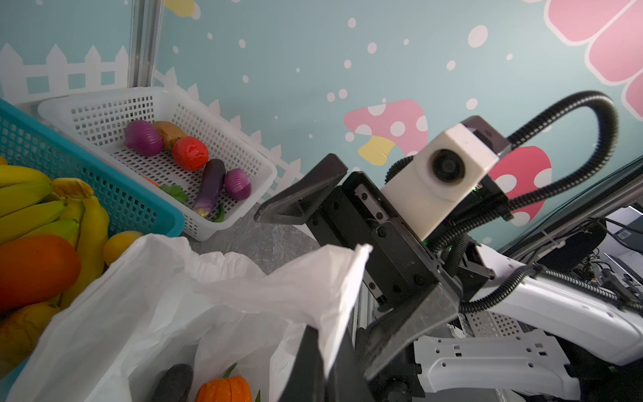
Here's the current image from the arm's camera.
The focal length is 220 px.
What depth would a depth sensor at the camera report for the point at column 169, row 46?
51.5 cm.
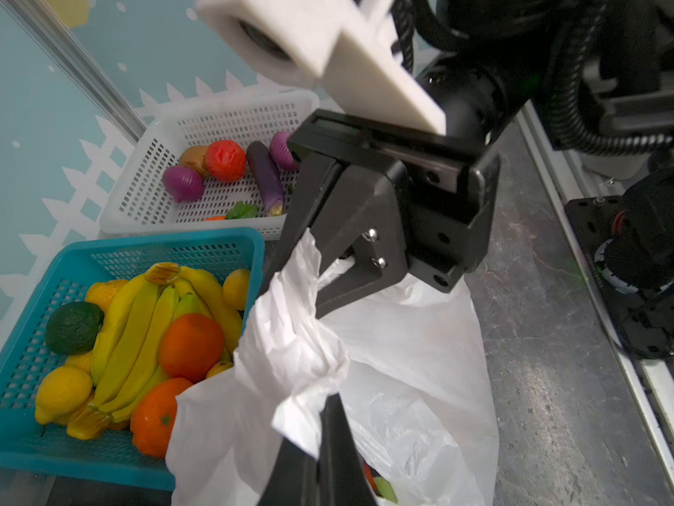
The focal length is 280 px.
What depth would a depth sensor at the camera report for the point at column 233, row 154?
50.6 cm.
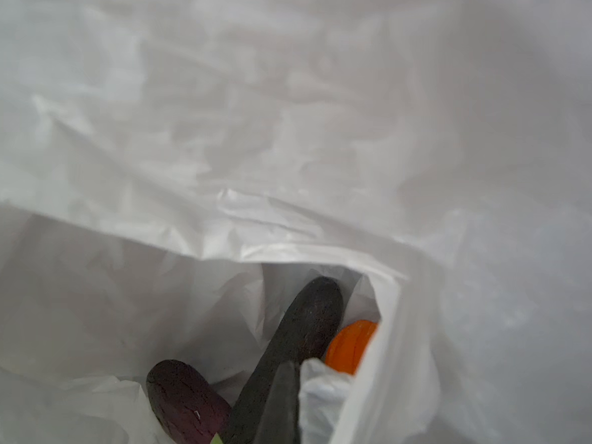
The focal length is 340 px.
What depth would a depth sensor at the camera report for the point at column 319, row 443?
6.9 cm.
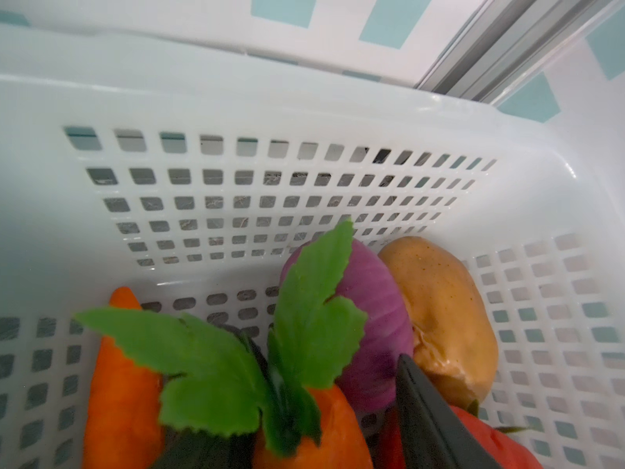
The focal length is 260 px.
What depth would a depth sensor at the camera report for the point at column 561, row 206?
12.8 cm.
